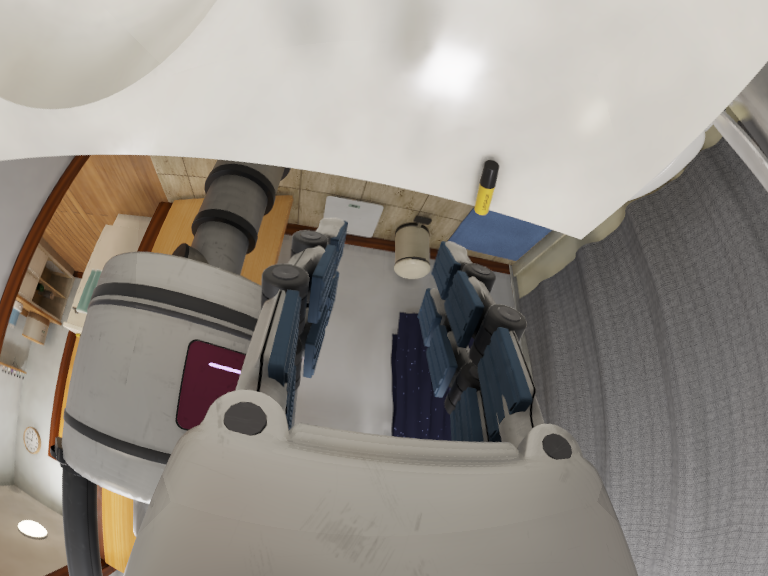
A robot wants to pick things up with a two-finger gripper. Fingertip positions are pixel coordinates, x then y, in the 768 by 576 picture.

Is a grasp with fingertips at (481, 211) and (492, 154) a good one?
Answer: Yes

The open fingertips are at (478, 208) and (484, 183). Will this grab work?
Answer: No

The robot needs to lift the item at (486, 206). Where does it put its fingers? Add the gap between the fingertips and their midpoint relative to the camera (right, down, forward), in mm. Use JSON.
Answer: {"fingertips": [[466, 184], [502, 186]], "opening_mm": 37, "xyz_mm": [100, -102, 292]}

